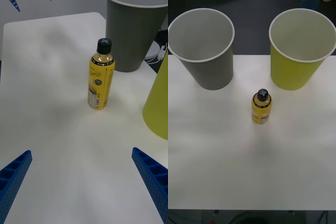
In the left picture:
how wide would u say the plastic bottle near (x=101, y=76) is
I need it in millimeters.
60
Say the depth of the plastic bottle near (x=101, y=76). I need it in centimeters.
33.4
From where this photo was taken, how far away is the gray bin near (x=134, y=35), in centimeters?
42.2
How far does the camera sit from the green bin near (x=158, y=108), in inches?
13.5
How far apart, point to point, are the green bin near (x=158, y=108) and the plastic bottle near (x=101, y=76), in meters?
0.167
